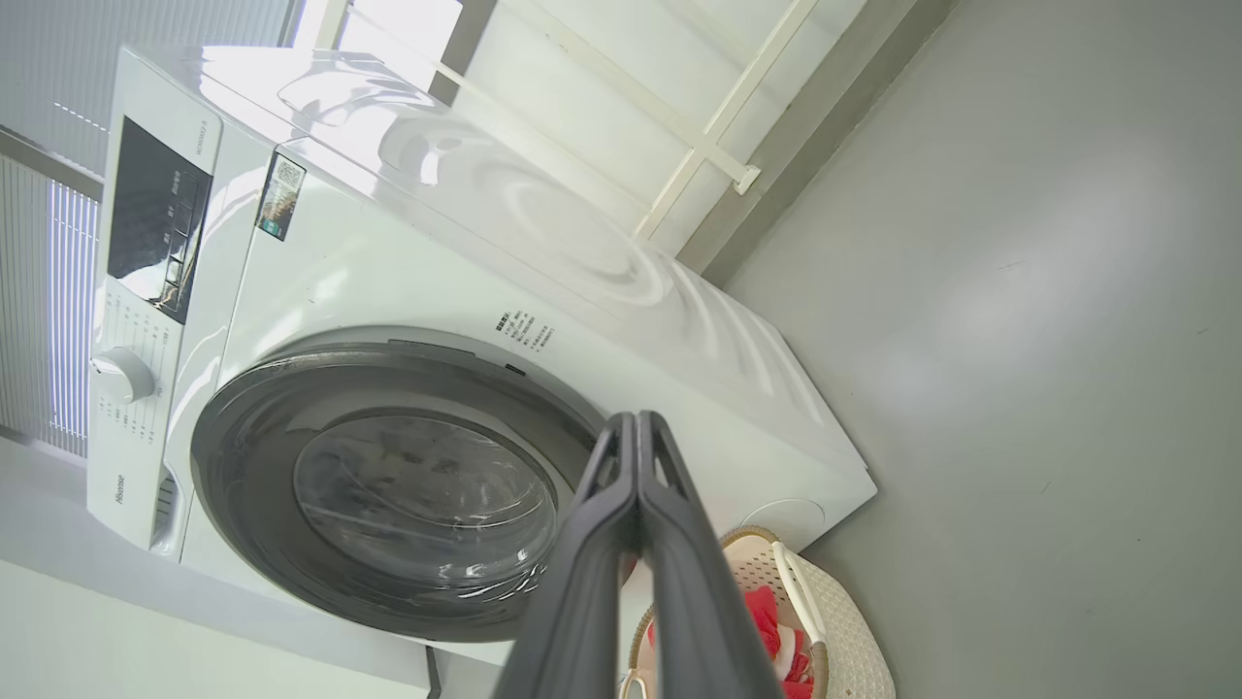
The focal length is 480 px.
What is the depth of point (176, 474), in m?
0.513
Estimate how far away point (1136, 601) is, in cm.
32.8
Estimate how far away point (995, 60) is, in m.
0.772
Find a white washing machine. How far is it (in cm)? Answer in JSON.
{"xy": [385, 318], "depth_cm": 42.1}
